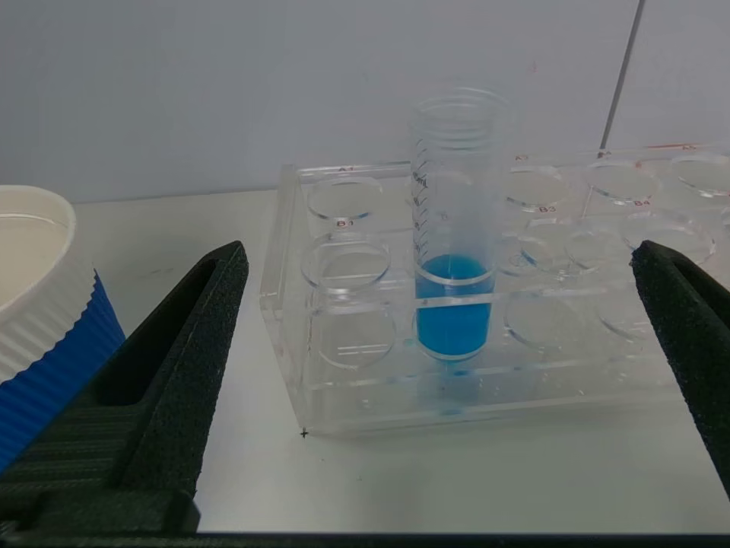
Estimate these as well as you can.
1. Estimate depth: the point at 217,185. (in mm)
339
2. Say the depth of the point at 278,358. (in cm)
23.1
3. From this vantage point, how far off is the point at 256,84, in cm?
28.7
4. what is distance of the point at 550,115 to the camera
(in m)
0.301
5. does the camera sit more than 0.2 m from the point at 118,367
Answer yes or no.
No
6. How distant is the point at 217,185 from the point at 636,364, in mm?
275
